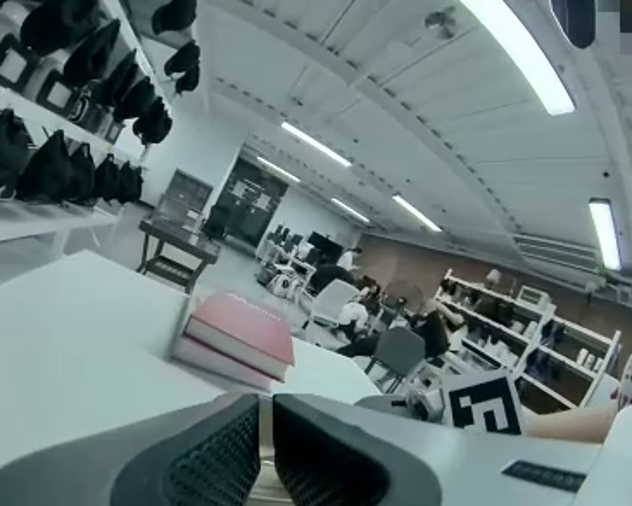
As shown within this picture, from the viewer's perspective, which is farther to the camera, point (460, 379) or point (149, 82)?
point (149, 82)

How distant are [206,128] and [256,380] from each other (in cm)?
469.3

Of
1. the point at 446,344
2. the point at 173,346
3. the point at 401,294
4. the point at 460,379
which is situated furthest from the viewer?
the point at 401,294

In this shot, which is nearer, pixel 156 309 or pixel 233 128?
pixel 156 309

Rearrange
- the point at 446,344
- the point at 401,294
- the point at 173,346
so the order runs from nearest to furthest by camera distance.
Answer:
the point at 173,346, the point at 446,344, the point at 401,294

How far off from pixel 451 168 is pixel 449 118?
66.9 cm

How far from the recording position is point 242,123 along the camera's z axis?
4.164 m

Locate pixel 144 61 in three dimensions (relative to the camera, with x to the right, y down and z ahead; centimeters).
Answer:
(-69.3, -85.8, 83.2)

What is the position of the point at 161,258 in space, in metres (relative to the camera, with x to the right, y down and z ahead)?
(-1.282, 0.032, 1.922)

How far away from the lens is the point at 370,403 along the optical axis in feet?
0.814

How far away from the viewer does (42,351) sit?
0.564ft

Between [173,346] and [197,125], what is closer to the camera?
[173,346]

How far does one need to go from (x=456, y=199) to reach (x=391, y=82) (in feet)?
7.519

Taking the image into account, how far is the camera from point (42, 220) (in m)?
0.653

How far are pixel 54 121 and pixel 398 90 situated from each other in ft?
9.340

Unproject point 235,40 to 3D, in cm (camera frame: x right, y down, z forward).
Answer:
(-82.6, -255.2, 253.2)

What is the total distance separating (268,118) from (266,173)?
922mm

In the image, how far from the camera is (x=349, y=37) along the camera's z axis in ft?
6.602

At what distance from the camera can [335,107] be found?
3261 mm

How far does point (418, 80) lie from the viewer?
2194mm

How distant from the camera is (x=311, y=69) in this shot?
2669 millimetres

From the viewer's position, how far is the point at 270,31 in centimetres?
204.6

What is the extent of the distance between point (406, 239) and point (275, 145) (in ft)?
9.316
